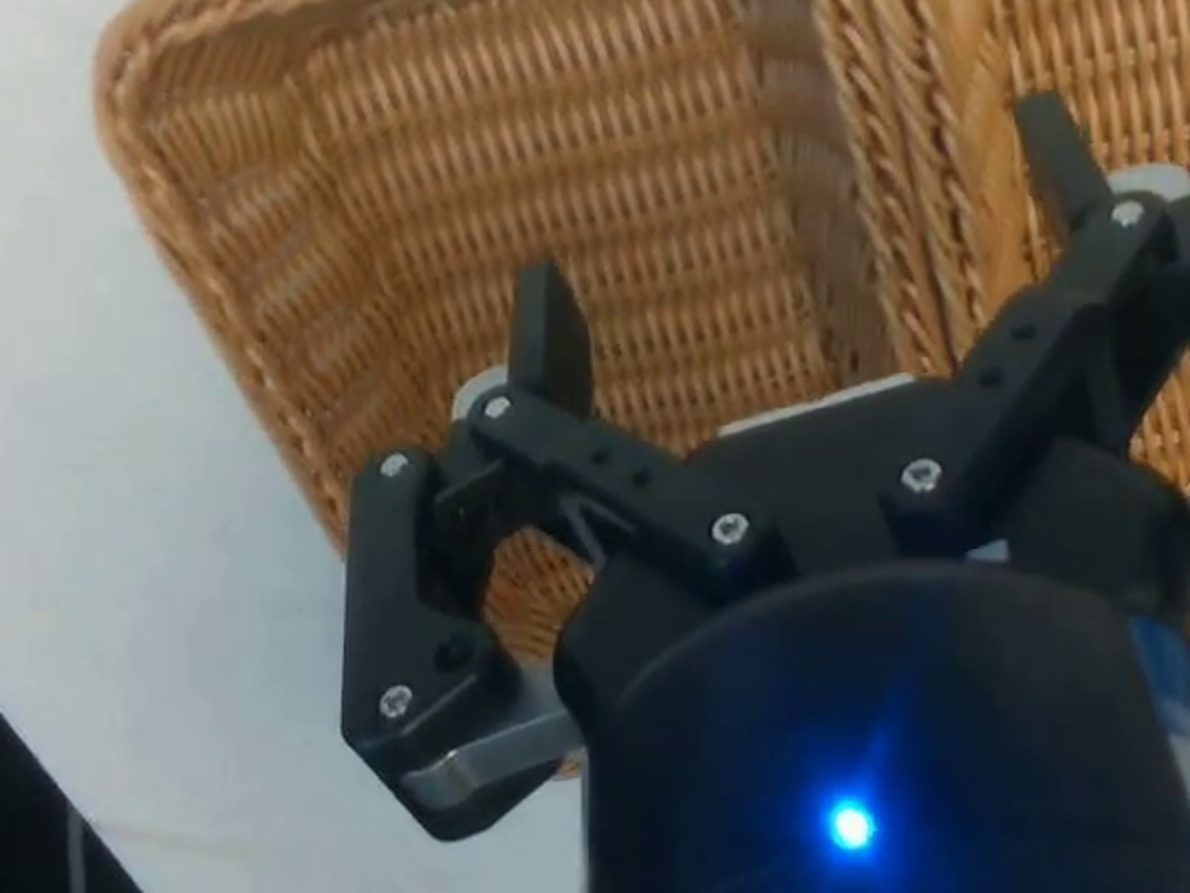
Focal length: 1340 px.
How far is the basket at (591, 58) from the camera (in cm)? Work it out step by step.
Real size ≈ 19.3 cm
Edge pixels: (185, 288), (874, 71)
Size in pixels = √((874 - 185)² + (288 - 71)²) = 722 px
Distance from the camera = focal length · real size / size in pixels = 1340 · 19.3 / 722 = 35.8 cm
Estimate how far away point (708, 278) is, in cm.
42.2
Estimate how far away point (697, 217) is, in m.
0.410
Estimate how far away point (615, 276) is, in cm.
42.5
